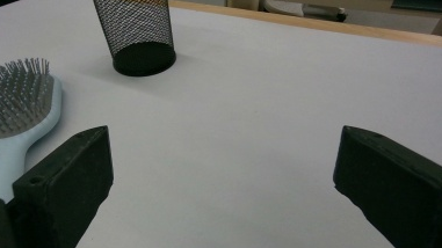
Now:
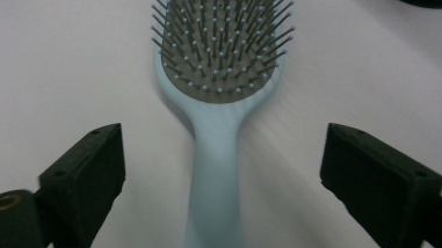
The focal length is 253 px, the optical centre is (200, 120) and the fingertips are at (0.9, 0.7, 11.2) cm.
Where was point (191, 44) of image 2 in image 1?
out of view
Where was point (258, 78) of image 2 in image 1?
[36, 118]
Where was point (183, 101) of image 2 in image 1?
out of view
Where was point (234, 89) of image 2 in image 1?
[21, 126]
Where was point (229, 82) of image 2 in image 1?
[17, 124]
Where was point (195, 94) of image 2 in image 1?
out of view
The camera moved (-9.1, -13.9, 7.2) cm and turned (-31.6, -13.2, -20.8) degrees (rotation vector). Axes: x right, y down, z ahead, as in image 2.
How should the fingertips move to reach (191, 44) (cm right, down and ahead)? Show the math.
Match in image 1: out of view, so can't triangulate
Estimated depth ≈ 12.8 cm
Right of the camera = (x − centre x) × depth / focal length = (191 − 200) × 12.8 / 253 = -0.5 cm
Down from the camera = (y − centre y) × depth / focal length = (44 − 120) × 12.8 / 253 = -3.8 cm
Offset = (right, down, depth) − fingertips = (-0.5, -3.8, 12.8) − (0.9, 0.7, 11.2) = (-1.4, -4.5, 1.6) cm
Between the fingers? no
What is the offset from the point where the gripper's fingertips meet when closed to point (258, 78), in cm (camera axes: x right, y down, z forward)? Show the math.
Match in image 1: (36, 118)
Lens distortion: small
Without the rotation = (36, 118) rotated by (31.6, 13.2, 20.8) degrees = (121, -85)
Disparity in y = -85 − 78 = -163 px
Pixels from centre = -85 − 120 = -205 px
Depth = (focal length × move down − pixels from centre × move ahead) / disparity = (253 × (-13.9) − (-205) × 7.2) / (-163) = (-3516.7 − (-1476)) / (-163) = -2040.7 / (-163) = 12.5 cm
Right of the camera = (x − centre x) × depth / focal length = (258 − 200) × 12.5 / 253 = 2.9 cm
Down from the camera = (y − centre y) × depth / focal length = (78 − 120) × 12.5 / 253 = -2.1 cm
Offset = (right, down, depth) − fingertips = (2.9, -2.1, 12.5) − (0.9, 0.7, 11.2) = (2.0, -2.8, 1.3) cm
Between the fingers? no
